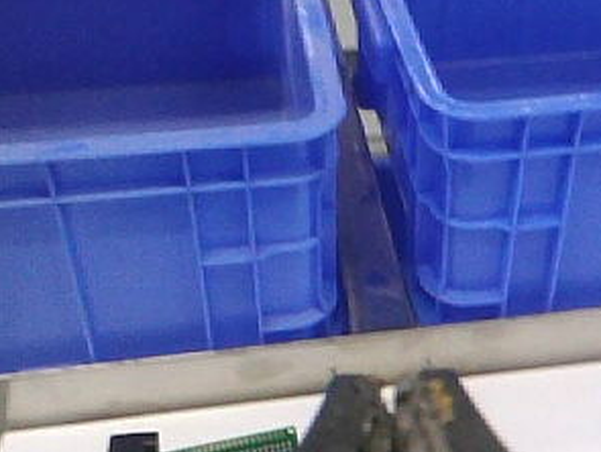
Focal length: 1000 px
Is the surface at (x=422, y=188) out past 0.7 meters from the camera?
no
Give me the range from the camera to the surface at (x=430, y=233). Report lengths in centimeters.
57 centimeters
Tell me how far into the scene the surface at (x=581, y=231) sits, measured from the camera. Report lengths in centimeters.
55 centimeters
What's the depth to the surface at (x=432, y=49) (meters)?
0.81 meters
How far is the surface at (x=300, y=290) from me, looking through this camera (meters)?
0.56 meters
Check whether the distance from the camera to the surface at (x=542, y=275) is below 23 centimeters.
no
